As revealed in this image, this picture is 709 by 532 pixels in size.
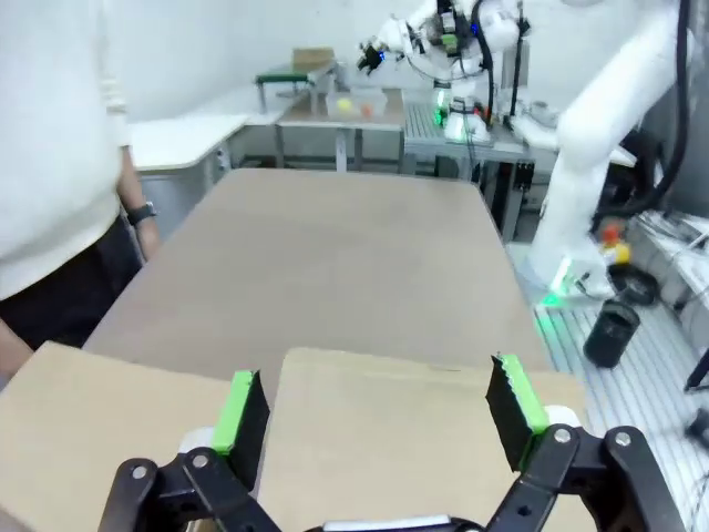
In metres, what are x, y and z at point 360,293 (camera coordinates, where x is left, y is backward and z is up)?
(-0.009, -0.554, -0.030)

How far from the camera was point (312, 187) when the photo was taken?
2.735ft

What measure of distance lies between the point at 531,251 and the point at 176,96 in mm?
2389

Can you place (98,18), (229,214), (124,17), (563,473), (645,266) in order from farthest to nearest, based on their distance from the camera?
(124,17) → (645,266) → (229,214) → (98,18) → (563,473)

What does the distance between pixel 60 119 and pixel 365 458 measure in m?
0.529

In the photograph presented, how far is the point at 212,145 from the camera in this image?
3.725ft

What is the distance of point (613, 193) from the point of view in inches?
79.51

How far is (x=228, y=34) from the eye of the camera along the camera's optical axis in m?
2.743

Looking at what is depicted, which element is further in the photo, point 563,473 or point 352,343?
point 352,343

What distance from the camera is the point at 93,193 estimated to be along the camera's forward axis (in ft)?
1.605

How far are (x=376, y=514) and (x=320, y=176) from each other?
2.495 ft

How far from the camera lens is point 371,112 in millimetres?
1780

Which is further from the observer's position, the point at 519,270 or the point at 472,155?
the point at 472,155

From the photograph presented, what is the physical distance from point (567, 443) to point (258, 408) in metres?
0.092

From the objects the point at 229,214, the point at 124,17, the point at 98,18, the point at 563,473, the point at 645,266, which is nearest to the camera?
the point at 563,473

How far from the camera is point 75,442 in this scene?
0.779 ft

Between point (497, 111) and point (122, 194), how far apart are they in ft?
6.738

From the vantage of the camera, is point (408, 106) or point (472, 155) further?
point (408, 106)

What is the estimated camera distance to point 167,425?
26.4cm

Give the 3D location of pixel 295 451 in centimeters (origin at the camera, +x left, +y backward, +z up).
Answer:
(4.3, -27.0, -13.1)

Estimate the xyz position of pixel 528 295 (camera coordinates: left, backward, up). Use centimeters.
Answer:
(-36.3, -78.1, -4.9)

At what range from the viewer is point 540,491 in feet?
0.238

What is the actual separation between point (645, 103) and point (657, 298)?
0.492 metres
